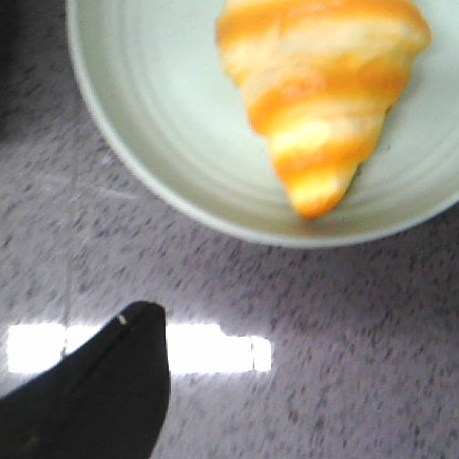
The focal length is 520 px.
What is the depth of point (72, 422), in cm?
7.5
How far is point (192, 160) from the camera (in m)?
0.222
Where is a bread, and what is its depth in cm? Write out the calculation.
Position in the image: (323, 32)
Edge pixels: (243, 102), (422, 16)
Size in the image = √((422 - 243)² + (102 - 16)²) = 199 px
True size ≈ 7.7 cm
Depth = focal length × true size / size in the image = 520 × 7.7 / 199 = 20.1 cm
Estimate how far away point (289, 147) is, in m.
0.199
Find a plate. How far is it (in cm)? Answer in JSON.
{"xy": [161, 99], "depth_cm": 22.6}
